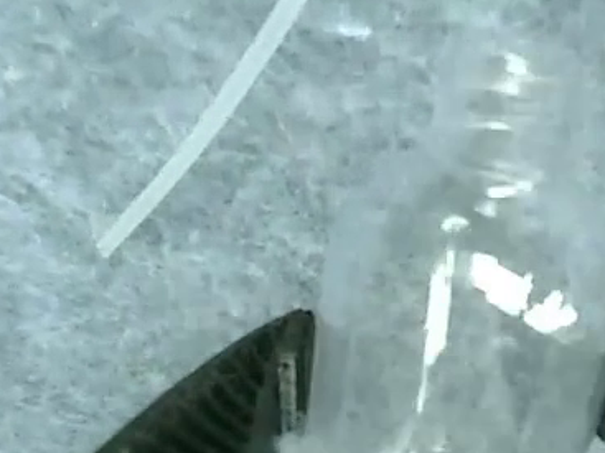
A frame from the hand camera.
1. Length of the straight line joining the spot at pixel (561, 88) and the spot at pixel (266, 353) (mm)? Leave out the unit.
60
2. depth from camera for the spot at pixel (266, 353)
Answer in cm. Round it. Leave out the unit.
11
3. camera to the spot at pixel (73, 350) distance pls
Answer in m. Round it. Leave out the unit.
0.14
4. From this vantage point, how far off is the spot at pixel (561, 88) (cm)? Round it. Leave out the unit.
11
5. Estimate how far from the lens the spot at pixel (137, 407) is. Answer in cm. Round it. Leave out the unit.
14
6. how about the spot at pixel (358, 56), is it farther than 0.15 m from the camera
no
